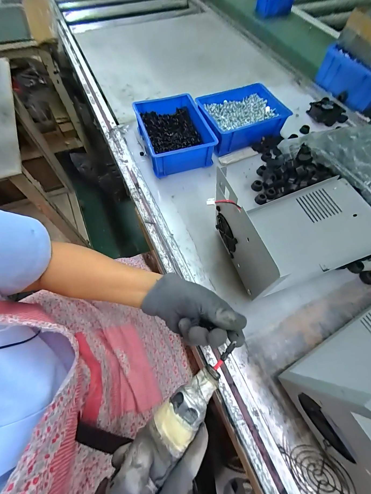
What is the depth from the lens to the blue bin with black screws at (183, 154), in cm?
48.7
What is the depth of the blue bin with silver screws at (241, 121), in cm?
52.1
